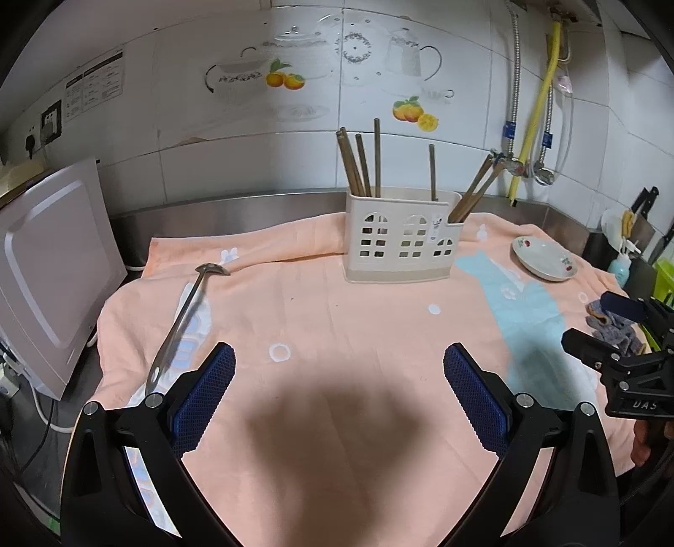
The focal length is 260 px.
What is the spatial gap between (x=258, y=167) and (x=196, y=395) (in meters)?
0.42

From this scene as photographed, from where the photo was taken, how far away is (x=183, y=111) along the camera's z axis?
32.3 centimetres

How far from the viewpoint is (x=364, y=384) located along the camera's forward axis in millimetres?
263

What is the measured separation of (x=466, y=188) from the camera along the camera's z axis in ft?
1.69

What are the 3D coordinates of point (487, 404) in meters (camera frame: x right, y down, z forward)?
(0.050, 0.044, 0.068)

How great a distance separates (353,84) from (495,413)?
0.48 m

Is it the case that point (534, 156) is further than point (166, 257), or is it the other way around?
point (534, 156)

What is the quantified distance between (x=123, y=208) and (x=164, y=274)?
20.1 centimetres

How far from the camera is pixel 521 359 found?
0.915 ft

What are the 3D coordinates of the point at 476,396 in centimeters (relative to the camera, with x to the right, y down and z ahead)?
(5.0, 4.4, 7.6)

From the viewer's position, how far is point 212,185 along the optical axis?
0.41m

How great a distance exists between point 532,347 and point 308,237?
1.343 ft

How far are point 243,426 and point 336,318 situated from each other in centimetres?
18.5

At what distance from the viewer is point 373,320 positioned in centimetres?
34.7

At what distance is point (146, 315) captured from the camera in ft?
0.95

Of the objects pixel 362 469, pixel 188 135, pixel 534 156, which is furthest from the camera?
pixel 534 156

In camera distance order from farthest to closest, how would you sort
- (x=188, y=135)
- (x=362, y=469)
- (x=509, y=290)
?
(x=509, y=290) > (x=188, y=135) > (x=362, y=469)

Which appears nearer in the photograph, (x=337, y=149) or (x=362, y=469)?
(x=362, y=469)

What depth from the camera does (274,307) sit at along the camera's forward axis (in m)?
0.36

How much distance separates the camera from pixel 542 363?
267mm

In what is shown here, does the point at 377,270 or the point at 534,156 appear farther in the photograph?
the point at 534,156

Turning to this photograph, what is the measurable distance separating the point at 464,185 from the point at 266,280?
1.524 ft

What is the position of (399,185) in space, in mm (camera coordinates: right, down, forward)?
(124, -175, 489)
